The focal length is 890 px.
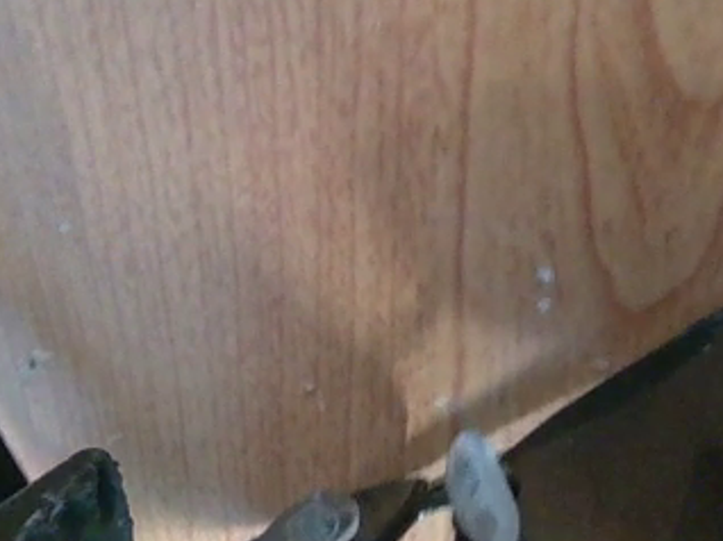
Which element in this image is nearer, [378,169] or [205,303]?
[378,169]

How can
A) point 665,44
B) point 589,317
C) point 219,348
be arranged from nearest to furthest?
1. point 665,44
2. point 589,317
3. point 219,348

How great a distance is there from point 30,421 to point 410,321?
0.240ft

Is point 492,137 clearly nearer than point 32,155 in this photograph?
Yes

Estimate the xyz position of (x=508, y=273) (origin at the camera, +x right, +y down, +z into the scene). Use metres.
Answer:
(0.017, 0.000, 0.101)

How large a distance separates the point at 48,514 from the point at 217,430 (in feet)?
0.179

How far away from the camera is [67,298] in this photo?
0.128 metres

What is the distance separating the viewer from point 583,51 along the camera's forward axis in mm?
83

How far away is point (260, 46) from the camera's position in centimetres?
9.4

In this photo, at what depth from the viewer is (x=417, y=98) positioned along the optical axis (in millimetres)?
92

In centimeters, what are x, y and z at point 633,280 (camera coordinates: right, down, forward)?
(3.0, 0.1, 9.6)

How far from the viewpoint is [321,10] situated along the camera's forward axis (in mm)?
89

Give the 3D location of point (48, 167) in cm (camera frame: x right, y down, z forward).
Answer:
(-4.0, -1.3, 11.4)

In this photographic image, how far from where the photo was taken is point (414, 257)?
0.341 ft

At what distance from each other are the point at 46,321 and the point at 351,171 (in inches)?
2.30

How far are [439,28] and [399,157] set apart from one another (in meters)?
0.016

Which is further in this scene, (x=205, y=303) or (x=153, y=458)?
(x=153, y=458)

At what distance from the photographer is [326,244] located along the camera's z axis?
0.107 meters

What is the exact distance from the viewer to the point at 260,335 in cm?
12.0

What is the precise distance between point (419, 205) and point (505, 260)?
0.011 meters

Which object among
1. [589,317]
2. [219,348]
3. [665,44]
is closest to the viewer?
[665,44]

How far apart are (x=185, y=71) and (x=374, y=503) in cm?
6.0

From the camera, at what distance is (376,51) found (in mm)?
90
